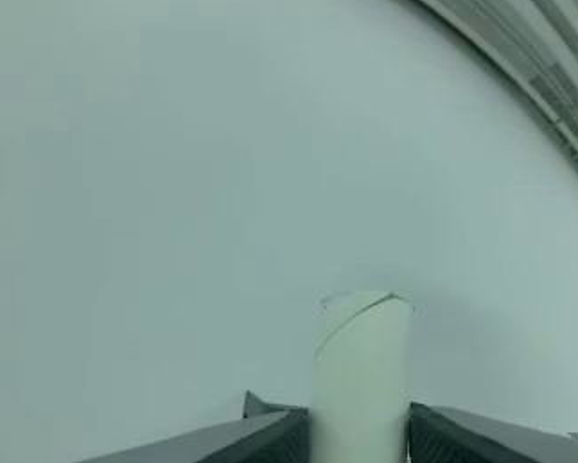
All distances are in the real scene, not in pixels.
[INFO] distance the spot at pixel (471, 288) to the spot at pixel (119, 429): 0.515 m
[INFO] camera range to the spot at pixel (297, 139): 0.395 m
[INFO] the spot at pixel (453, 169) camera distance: 0.520 m
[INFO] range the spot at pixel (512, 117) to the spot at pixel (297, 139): 1.135 m
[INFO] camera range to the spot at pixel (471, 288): 0.389 m
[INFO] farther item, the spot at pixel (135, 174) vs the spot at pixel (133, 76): The spot at pixel (133, 76)
